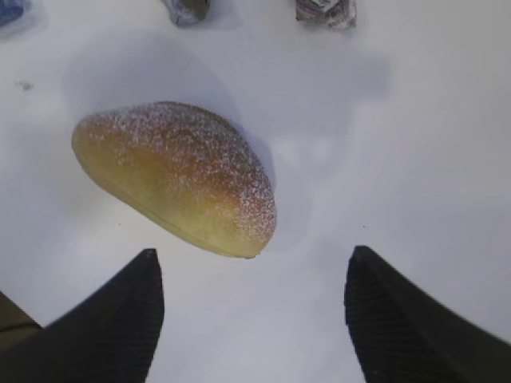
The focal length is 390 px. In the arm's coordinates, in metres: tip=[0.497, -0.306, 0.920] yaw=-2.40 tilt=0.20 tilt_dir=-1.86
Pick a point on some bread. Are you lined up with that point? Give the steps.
Bread: at (172, 159)
Spot straight below the gripper: (225, 186)
Offset right in the picture ≈ -0.023 m
Offset up in the picture ≈ 0.013 m
Picture right, in the arm's axes = (cos(yaw), sin(yaw)) = (cos(-2.40), sin(-2.40)) = (-0.737, -0.675)
Picture up, in the arm's axes = (-sin(yaw), cos(yaw)) = (0.675, -0.737)
Move = offset right * picture right + offset up * picture up = -0.023 * (-0.737, -0.675) + 0.013 * (0.675, -0.737) = (0.026, 0.006) m
New position = tip + move = (0.497, -0.306) + (0.026, 0.006) = (0.523, -0.300) m
Distance to move = sqrt(0.026^2 + 0.006^2) = 0.027 m
Lined up (within 0.02 m)? 0.027 >= 0.02, so no
